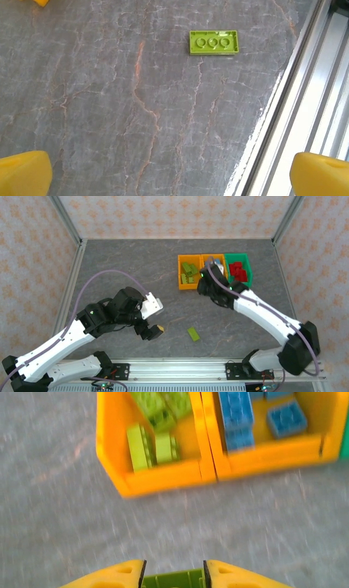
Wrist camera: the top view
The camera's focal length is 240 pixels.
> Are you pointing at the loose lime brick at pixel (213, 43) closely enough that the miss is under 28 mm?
No.
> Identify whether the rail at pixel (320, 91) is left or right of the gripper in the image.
right
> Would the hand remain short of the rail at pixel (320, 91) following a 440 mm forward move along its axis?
No.
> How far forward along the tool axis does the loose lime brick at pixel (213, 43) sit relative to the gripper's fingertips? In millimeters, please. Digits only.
247
